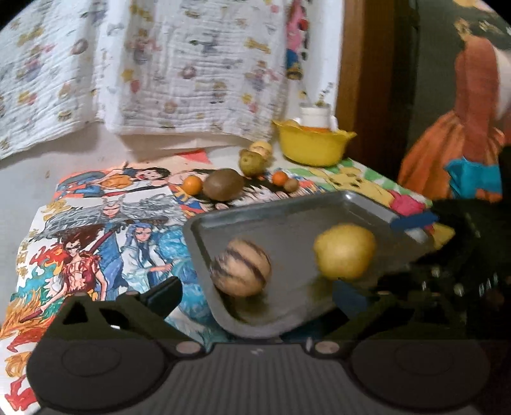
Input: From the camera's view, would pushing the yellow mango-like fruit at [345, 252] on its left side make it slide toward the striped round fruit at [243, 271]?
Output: no
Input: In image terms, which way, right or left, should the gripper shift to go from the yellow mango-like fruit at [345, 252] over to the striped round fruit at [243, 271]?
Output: left
